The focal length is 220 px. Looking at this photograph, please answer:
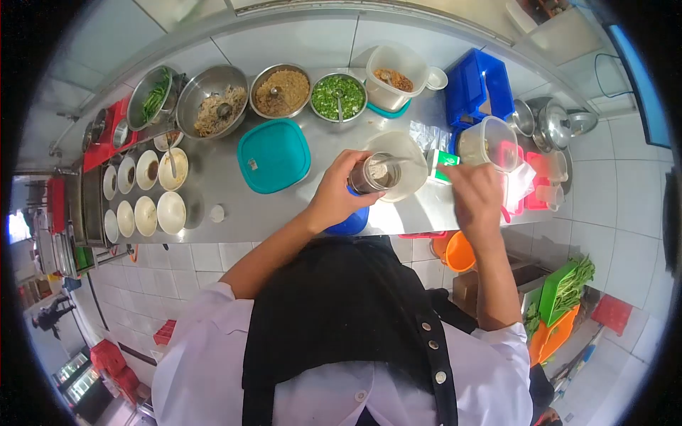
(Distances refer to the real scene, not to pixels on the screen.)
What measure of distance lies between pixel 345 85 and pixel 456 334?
2.304 feet

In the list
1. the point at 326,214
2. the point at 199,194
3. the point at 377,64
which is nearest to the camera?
the point at 326,214

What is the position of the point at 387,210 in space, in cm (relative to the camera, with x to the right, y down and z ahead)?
(13.7, -3.6, 71.9)

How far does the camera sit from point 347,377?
0.548ft

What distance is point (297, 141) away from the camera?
0.481m

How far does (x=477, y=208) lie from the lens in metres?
0.258

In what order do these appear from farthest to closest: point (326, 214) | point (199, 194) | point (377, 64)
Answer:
1. point (199, 194)
2. point (377, 64)
3. point (326, 214)

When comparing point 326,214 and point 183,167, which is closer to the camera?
point 326,214

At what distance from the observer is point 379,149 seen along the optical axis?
556mm

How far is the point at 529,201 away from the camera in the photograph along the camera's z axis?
746 millimetres

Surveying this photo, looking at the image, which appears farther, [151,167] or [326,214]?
[151,167]

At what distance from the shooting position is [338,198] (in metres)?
0.379

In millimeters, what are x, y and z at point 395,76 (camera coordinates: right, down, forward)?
(163, -475, 588)

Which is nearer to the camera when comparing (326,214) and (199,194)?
(326,214)

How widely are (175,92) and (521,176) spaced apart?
1.261 m

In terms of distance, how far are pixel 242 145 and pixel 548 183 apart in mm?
1264

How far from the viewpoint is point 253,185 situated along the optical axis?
48.5 centimetres

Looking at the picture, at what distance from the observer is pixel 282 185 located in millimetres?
496

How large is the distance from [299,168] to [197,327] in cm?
39.6

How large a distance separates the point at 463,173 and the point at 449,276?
169.1 cm

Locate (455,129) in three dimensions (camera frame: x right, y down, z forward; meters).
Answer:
(0.400, -0.336, 0.679)

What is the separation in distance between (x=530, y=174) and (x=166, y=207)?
138.6 centimetres

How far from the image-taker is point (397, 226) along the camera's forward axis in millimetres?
723
